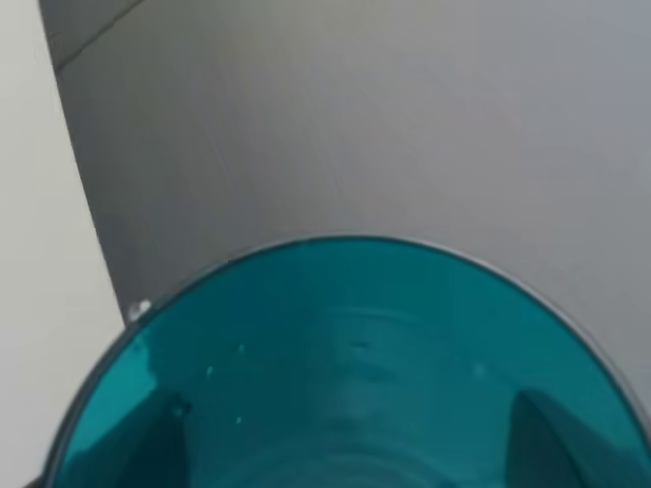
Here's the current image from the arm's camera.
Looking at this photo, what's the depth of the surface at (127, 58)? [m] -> Approx. 0.444 metres.
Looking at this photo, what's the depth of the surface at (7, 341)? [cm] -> Approx. 26.6 centimetres.
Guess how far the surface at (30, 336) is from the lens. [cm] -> Approx. 27.5 centimetres.
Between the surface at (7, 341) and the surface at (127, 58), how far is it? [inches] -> Approx. 9.8 inches.
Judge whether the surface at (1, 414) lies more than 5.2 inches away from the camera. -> Yes.
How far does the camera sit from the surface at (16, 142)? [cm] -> Approx. 28.8 centimetres.
